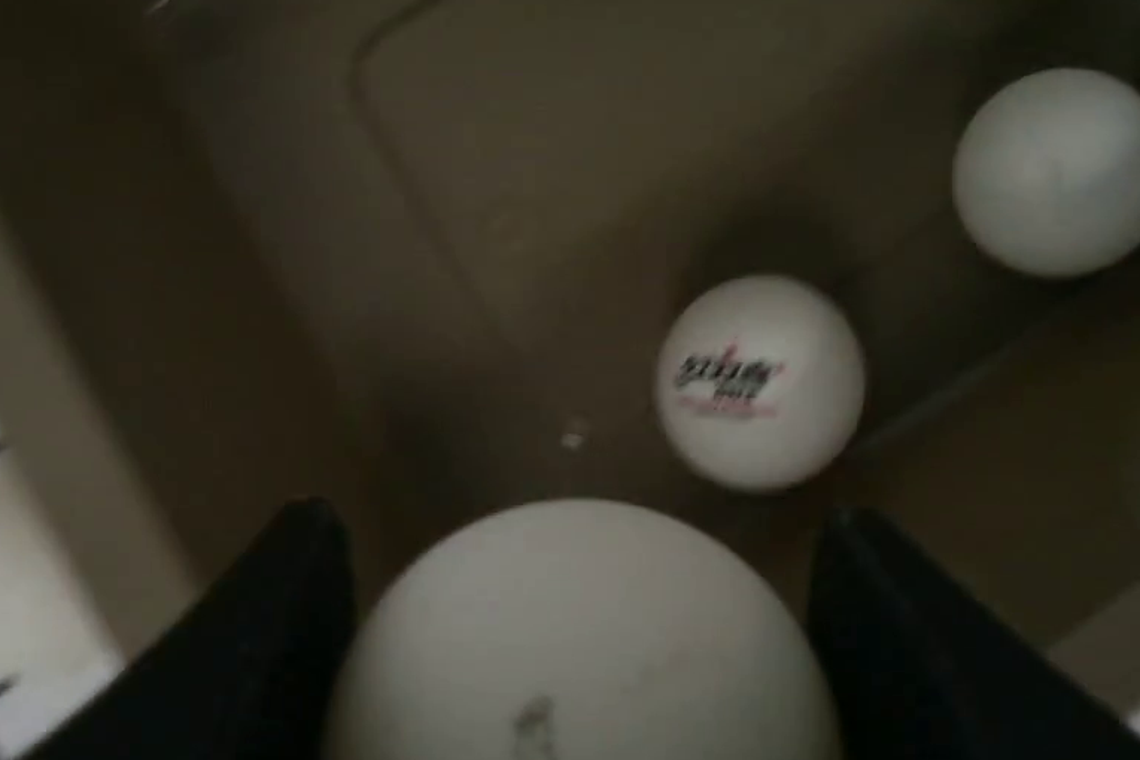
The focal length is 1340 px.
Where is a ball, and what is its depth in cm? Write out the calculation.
Location: (583, 654)
Edge pixels: (353, 646), (808, 646)
Size in pixels = 808 - 353 = 455 px
Real size ~ 3.5 cm
Depth = focal length * real size / size in pixels = 1340 * 3.5 / 455 = 10.3 cm
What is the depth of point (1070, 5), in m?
0.302
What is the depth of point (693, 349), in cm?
26.7
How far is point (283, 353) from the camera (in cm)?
28.1
